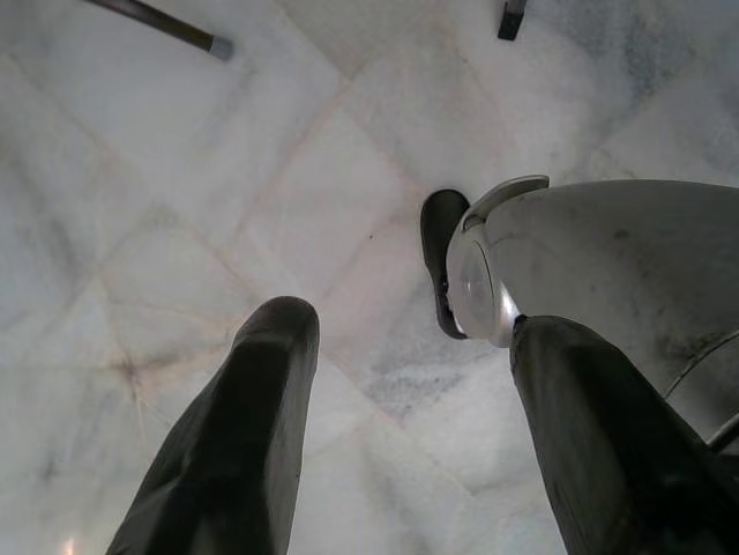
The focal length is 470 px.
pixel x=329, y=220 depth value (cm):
62.5
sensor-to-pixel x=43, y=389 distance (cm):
69.5
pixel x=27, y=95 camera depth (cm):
61.9
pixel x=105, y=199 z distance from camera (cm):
63.8
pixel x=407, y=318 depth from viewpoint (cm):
63.9
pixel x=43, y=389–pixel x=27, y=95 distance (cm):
41.8
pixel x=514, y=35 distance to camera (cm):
57.7
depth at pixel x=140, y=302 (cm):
66.3
